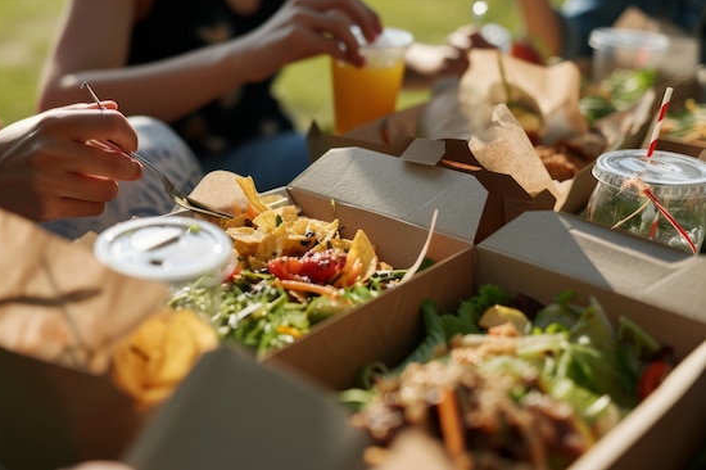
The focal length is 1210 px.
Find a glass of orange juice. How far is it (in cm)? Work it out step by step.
Location: (370, 80)
Opposite edges: (336, 134), (401, 30)
Span in pixels = sqrt((401 - 336)**2 + (134 - 30)**2) = 123 px
Real span ~ 10.8 cm
Distance from the camera = focal length * real span / span in pixels = 1210 * 10.8 / 123 = 106.2 cm
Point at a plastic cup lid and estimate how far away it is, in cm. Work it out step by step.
Location: (167, 249)
Opposite edges: (95, 244), (232, 254)
Span in pixels = sqrt((232 - 95)**2 + (254 - 244)**2) = 137 px
Real span ~ 7.4 cm
Distance from the camera = focal length * real span / span in pixels = 1210 * 7.4 / 137 = 65.4 cm
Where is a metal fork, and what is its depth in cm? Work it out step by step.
Location: (161, 175)
Opposite edges: (81, 85), (229, 218)
Span in pixels = sqrt((229 - 81)**2 + (218 - 85)**2) = 199 px
Real span ~ 13.4 cm
Distance from the camera = focal length * real span / span in pixels = 1210 * 13.4 / 199 = 81.5 cm
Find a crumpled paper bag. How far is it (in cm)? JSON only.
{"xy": [48, 294], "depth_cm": 59.2}
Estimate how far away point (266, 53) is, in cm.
104.4
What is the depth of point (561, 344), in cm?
66.4
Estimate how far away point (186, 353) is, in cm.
59.9
